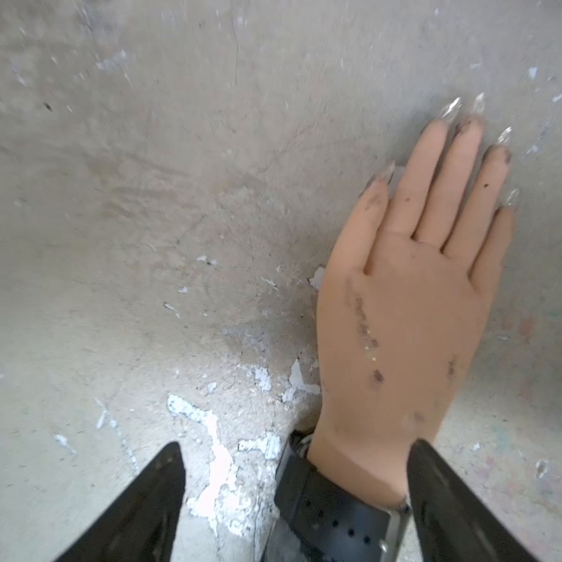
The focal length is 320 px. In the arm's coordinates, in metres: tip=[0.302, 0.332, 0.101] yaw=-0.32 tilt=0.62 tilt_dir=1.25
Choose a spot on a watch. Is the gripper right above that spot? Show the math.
Watch: at (354, 531)
Where the gripper would land: (295, 399)
Gap right in the picture ≈ 0.024 m
Gap up in the picture ≈ -0.038 m
Picture right, in the arm's axes = (cos(yaw), sin(yaw)) = (cos(-0.32), sin(-0.32)) = (0.949, -0.315)
Picture up, in the arm's axes = (-sin(yaw), cos(yaw)) = (0.315, 0.949)
Move = gap right × picture right + gap up × picture up = 0.024 × (0.949, -0.315) + (-0.038) × (0.315, 0.949) = (0.011, -0.044) m
Goal = tip + move = (0.302, 0.332) + (0.011, -0.044) = (0.313, 0.288) m
Length of the move = √(0.011² + (-0.044)²) = 0.045 m
Lined up (within 0.02 m)? 0.045 ≥ 0.02, so no
